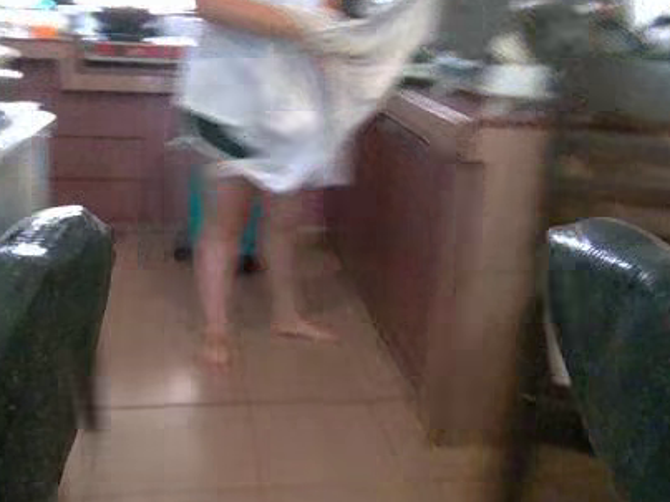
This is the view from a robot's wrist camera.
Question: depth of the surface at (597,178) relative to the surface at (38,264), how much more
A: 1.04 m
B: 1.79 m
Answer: A

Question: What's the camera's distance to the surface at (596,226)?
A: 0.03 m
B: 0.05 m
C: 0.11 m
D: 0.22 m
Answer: C

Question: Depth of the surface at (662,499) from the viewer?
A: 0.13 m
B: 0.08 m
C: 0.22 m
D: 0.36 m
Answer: B

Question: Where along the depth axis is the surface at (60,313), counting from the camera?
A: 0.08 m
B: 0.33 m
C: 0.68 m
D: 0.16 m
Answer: A

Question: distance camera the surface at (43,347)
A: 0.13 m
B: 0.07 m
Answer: B

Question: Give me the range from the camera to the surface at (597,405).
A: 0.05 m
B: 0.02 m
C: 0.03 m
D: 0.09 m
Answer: D

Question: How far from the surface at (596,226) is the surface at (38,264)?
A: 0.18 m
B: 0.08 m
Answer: B

